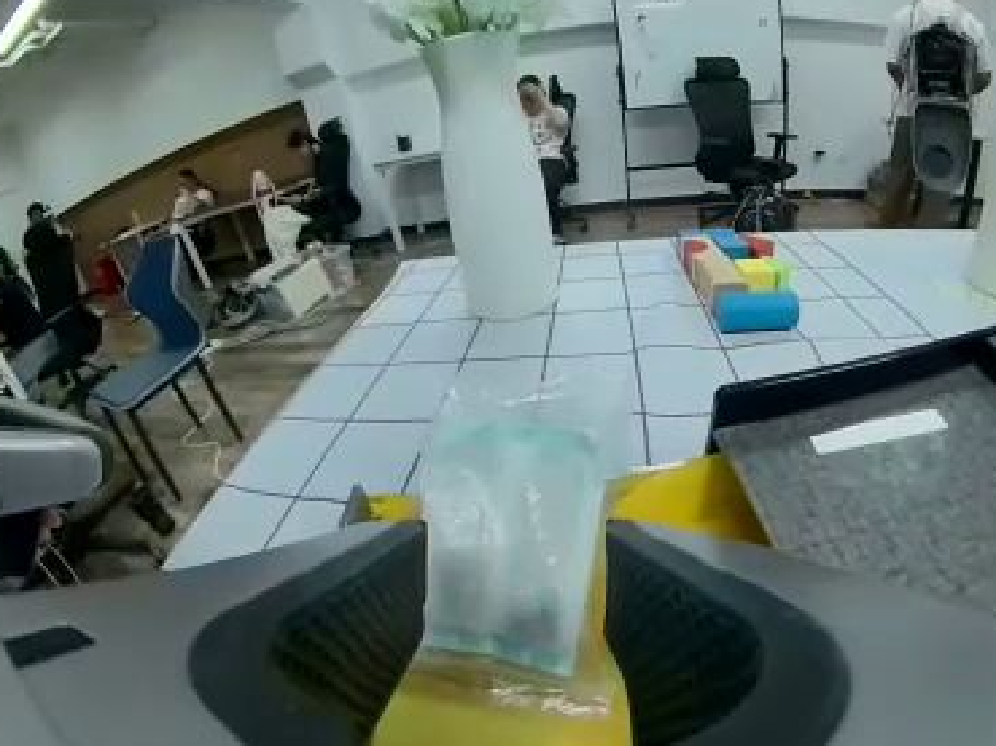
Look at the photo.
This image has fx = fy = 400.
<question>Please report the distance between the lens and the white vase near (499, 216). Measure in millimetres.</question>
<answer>322 mm</answer>
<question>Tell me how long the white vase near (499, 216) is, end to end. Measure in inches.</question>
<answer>9.1 in</answer>
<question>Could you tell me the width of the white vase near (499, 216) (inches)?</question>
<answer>3.0 in</answer>
